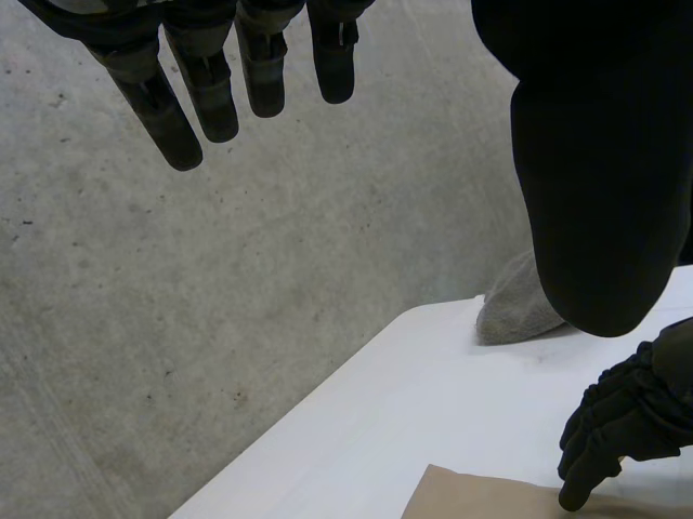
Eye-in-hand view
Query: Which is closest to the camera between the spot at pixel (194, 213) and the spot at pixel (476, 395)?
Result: The spot at pixel (476, 395)
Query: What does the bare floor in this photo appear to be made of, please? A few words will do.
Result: Grey concrete
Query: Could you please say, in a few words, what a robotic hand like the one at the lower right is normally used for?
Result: Grasping and handling objects
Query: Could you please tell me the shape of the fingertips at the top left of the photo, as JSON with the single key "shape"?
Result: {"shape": "rounded"}
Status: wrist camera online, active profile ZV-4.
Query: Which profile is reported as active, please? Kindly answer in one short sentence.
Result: The active profile is ZV-4.
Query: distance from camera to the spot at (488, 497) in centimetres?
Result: 34.8 cm
